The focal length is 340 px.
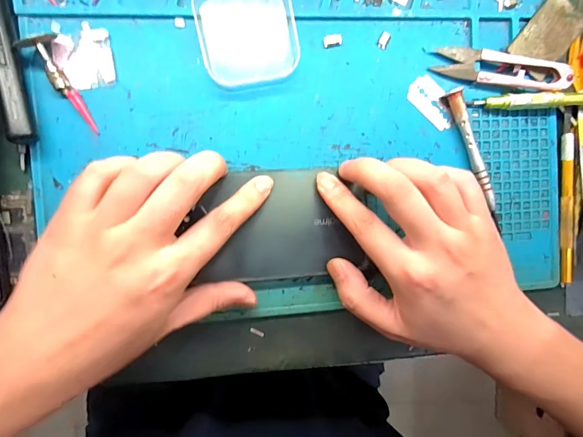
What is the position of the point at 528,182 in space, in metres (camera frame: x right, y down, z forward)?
(0.185, -0.028, 0.261)

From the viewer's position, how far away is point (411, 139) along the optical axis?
0.825 ft

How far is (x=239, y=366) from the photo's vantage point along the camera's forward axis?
24.5 centimetres

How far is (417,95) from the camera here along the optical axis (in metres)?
0.250

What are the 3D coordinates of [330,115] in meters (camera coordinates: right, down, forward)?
(0.028, -0.074, 0.246)

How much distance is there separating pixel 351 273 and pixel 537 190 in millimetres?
167

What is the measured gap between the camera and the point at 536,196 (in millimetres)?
262

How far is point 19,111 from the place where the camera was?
0.687 ft

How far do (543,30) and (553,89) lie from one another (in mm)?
45

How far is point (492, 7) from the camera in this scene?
0.252 m

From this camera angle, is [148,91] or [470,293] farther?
[148,91]

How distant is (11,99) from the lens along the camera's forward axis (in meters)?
0.208

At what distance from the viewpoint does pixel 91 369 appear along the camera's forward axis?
0.569 feet

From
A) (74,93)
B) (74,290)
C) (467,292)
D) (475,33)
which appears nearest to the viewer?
(74,290)

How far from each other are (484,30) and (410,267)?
19.2 centimetres

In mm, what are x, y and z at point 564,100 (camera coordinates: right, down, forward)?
(203, -88, 250)

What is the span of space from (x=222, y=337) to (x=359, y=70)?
0.709 feet

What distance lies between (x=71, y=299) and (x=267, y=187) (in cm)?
12.5

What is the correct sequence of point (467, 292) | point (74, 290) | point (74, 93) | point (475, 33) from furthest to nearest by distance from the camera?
point (475, 33) → point (74, 93) → point (467, 292) → point (74, 290)

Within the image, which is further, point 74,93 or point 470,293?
point 74,93

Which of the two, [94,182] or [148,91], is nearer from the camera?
[94,182]

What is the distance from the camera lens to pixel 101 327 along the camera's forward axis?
0.171m

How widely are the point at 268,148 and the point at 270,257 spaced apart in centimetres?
7.7
